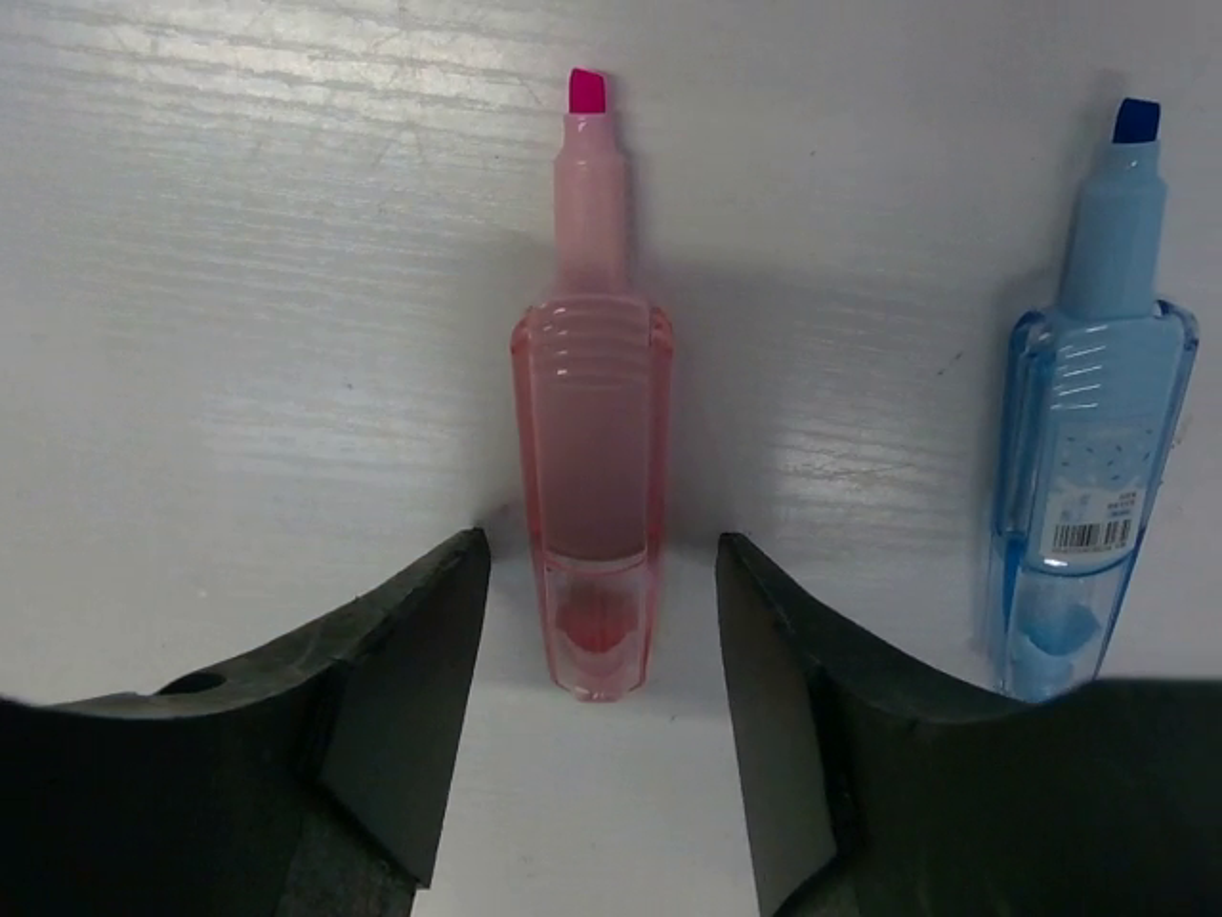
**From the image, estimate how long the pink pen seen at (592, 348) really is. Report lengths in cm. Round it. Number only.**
12

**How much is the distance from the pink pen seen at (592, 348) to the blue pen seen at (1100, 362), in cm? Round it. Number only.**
8

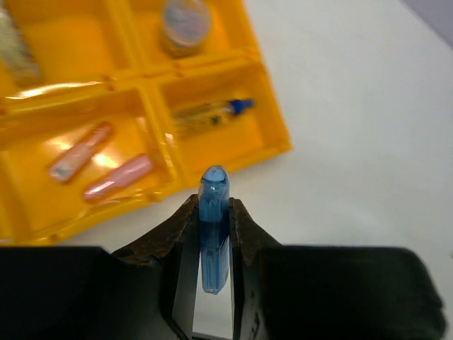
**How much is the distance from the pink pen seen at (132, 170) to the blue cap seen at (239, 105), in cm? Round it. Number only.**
16

